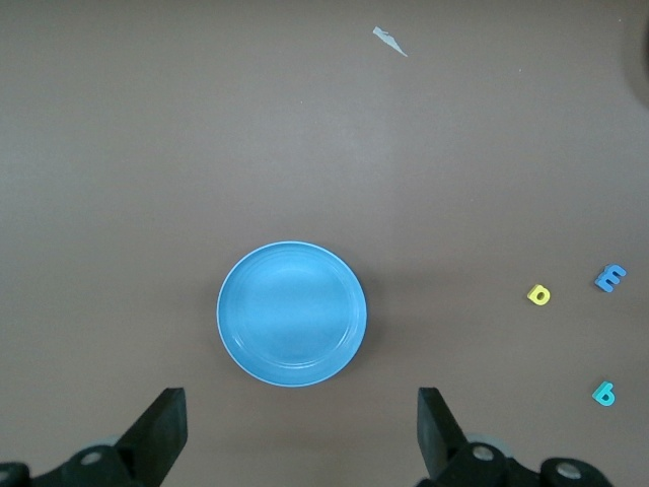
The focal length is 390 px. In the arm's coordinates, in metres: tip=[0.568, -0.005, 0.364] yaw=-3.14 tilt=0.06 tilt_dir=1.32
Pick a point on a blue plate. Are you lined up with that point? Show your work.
Blue plate: pixel (291, 309)
Where the gripper would land: (323, 257)
Offset right in the image ≈ -0.046 m
Offset up in the image ≈ -0.075 m
Image right, in the arm's axes = (cos(yaw), sin(yaw)) = (cos(-3.14), sin(-3.14)) = (-1.000, -0.002)
Image up, in the arm's axes = (-sin(yaw), cos(yaw)) = (0.002, -1.000)
Move = offset right · image right + offset up · image up = -0.046 · (-1.000, -0.002) + (-0.075) · (0.002, -1.000) = (0.046, 0.075) m
Target = tip + move = (0.568, -0.005) + (0.046, 0.075) = (0.614, 0.070) m
Length of the move = √(0.046² + 0.075²) = 0.088 m
Lined up (within 0.02 m)? 0.088 ≥ 0.02, so no
